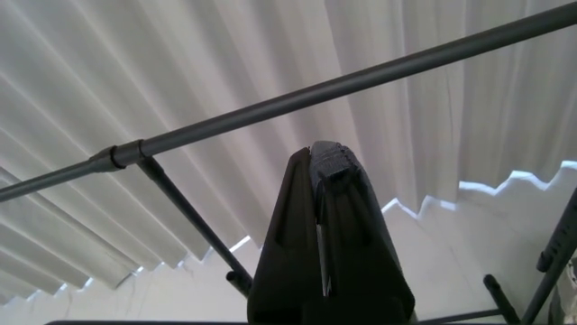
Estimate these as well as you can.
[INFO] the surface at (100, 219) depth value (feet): 4.7
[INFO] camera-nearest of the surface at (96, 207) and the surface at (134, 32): surface at (134, 32)
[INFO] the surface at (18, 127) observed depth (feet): 3.6
